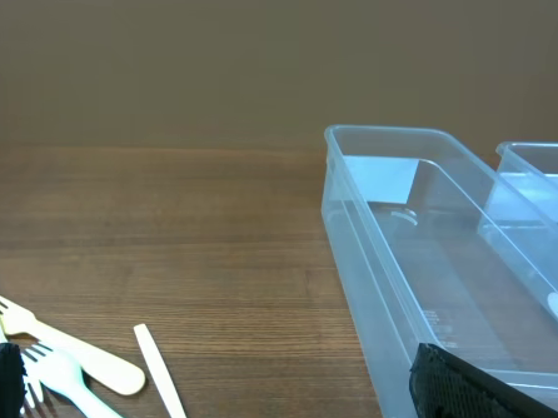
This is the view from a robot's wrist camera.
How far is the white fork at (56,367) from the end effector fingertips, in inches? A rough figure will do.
8 inches

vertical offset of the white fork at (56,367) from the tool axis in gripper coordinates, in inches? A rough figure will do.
5 inches down

